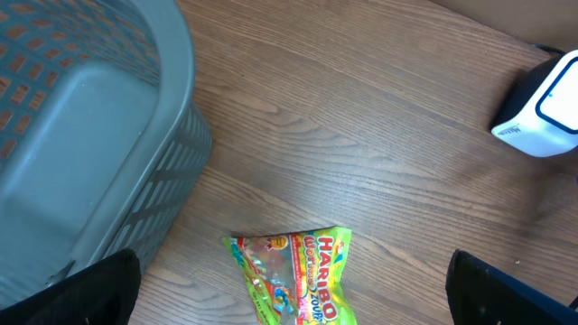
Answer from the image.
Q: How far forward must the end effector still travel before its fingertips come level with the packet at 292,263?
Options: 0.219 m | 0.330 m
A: 0.219 m
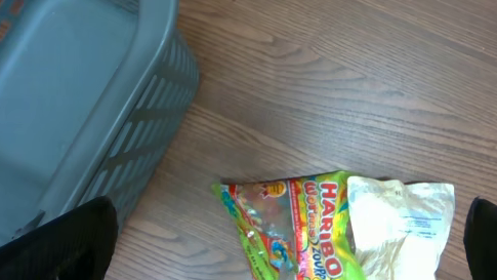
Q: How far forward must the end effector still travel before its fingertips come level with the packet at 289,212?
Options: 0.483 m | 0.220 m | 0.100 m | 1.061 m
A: 0.220 m
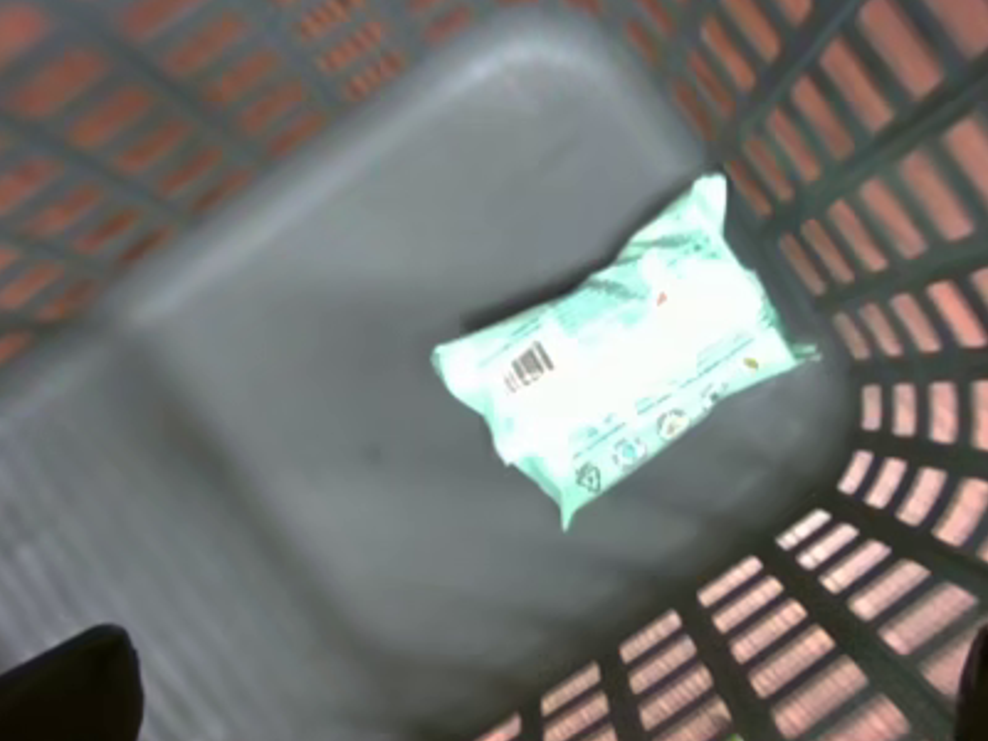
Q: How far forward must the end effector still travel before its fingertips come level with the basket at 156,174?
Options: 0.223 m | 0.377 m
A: 0.223 m
